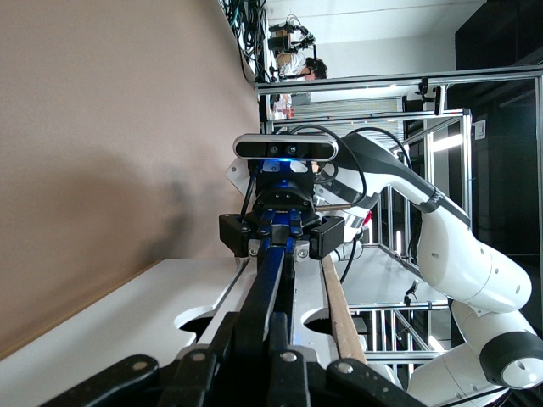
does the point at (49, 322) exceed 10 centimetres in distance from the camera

yes

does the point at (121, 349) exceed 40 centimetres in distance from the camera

no

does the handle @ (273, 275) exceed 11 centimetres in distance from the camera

yes

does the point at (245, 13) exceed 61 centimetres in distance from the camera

yes

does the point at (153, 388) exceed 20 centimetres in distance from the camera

no

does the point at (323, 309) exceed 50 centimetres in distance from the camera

no

